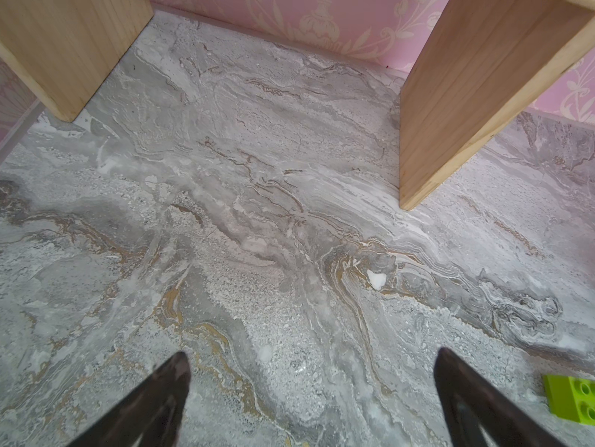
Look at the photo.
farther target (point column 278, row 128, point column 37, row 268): point column 278, row 128
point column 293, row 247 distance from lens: 26 centimetres
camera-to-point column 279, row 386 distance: 21 centimetres
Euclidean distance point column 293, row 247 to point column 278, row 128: 15 centimetres
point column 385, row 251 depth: 27 centimetres
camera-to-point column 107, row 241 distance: 24 centimetres
